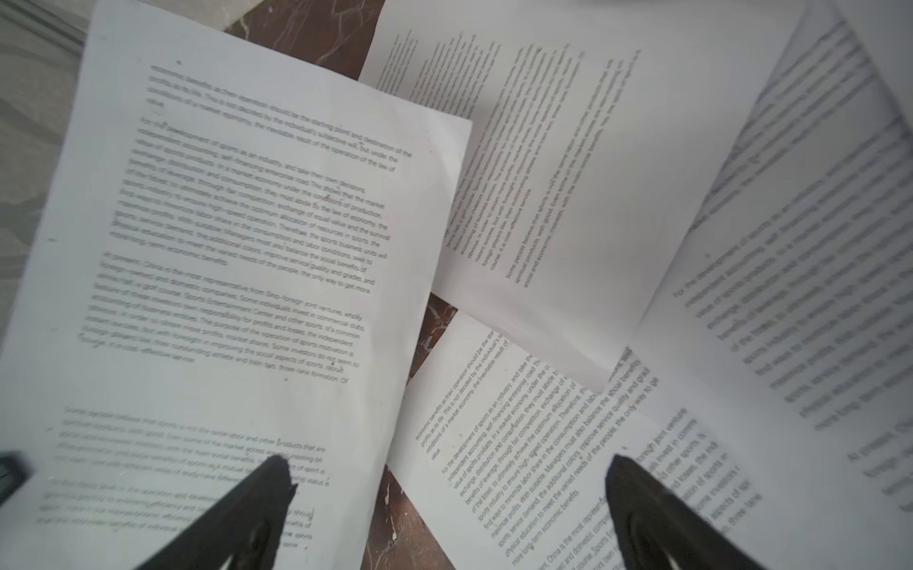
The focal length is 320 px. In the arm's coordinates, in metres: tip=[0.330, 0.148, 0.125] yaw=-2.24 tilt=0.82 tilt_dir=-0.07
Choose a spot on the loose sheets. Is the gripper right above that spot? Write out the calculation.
Loose sheets: pixel (568, 197)
Going straight down, the gripper lands at: (540, 410)
Error right in the picture ≈ 0.025 m
Error up in the picture ≈ 0.119 m
Picture right, in the arm's axes = (cos(yaw), sin(yaw)) = (cos(-2.24), sin(-2.24)) = (-0.620, -0.784)
Picture up, in the arm's axes = (-sin(yaw), cos(yaw)) = (0.784, -0.620)
Move = error right * picture right + error up * picture up = 0.025 * (-0.620, -0.784) + 0.119 * (0.784, -0.620) = (0.078, -0.093) m
Target = tip + move = (0.330, 0.148) + (0.078, -0.093) = (0.408, 0.055) m
Distance to move = sqrt(0.078^2 + (-0.093)^2) = 0.121 m
Lined up (within 0.02 m)? 0.121 >= 0.02, so no
